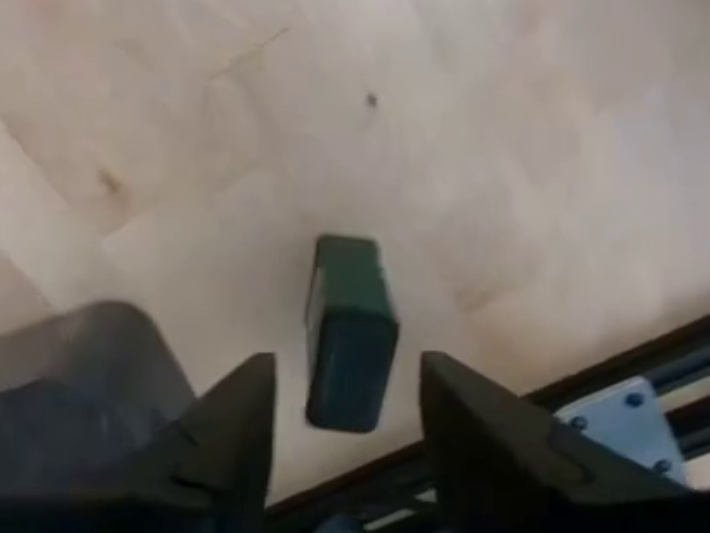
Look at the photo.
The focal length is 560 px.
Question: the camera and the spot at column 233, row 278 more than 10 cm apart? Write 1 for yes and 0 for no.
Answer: 1

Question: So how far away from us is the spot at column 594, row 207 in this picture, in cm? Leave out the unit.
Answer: 29.1

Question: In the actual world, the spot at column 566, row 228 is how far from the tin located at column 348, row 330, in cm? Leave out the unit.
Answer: 13.9

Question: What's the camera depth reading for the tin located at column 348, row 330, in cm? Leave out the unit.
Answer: 21.8

